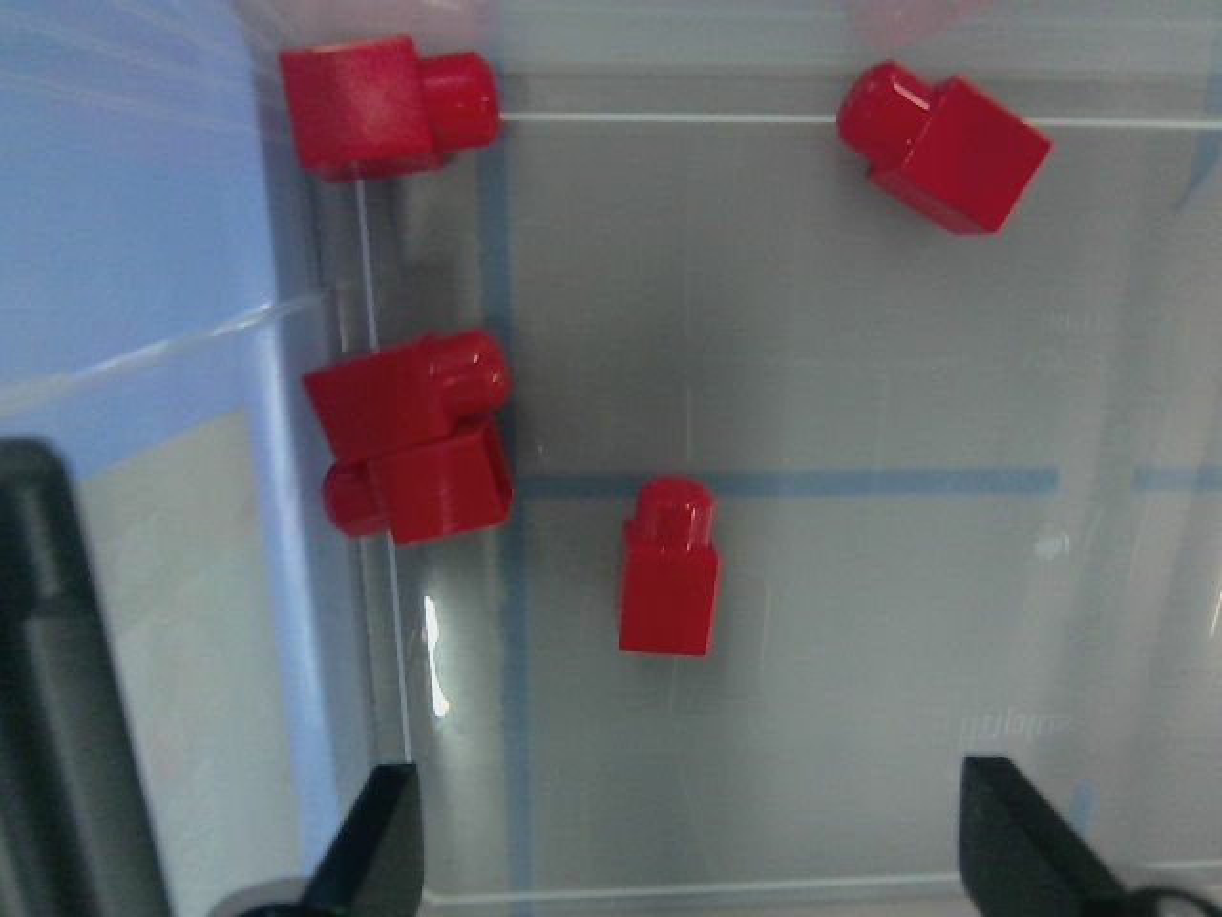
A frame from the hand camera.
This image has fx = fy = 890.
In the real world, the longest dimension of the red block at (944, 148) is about 6.0 cm.
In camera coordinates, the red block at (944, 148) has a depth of 26.4 cm.
